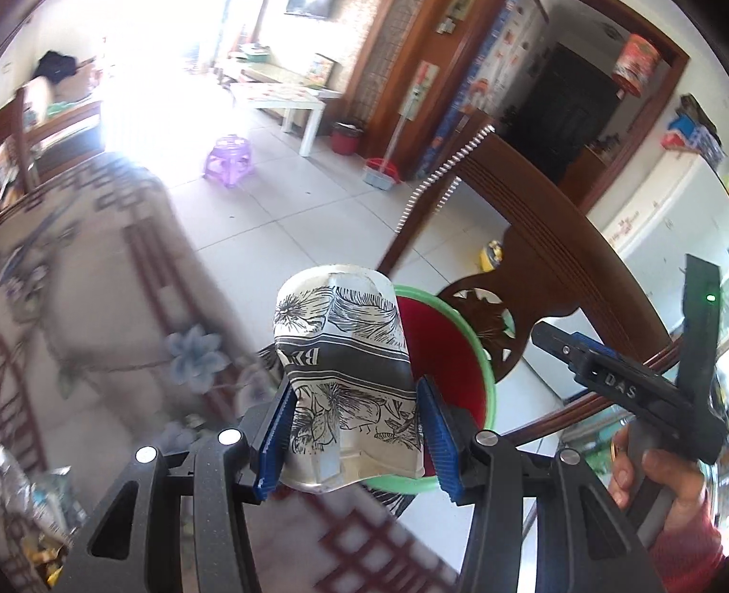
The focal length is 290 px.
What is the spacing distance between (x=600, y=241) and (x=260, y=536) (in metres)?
0.46

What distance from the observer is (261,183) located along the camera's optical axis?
161.6 cm

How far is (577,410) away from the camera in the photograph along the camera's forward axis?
28.5 cm

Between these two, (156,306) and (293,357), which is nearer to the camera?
(293,357)

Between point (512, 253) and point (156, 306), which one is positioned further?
point (512, 253)

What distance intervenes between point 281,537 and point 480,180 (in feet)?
1.45

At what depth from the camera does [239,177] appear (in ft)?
5.11

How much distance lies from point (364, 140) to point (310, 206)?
3.046ft

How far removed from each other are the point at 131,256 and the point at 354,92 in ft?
7.78

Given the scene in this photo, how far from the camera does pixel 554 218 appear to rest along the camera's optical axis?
29.9cm

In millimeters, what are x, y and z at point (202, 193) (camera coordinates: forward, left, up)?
(1405, 907, 590)

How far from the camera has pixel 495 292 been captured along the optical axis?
0.38 m

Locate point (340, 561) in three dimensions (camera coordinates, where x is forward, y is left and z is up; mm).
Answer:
(156, 18, -204)

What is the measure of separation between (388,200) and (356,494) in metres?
1.91

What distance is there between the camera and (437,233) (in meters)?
1.88

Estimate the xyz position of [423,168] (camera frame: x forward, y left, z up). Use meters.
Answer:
(2.234, -0.490, 1.059)

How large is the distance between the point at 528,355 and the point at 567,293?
4.423 ft

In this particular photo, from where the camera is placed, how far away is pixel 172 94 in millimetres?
2246

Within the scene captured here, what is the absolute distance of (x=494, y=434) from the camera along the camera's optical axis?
75mm

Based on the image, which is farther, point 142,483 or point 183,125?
point 183,125

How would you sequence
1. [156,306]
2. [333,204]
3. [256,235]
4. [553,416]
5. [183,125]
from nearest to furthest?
[156,306], [553,416], [256,235], [333,204], [183,125]

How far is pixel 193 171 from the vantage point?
1497 millimetres

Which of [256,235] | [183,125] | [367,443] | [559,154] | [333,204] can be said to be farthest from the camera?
[559,154]
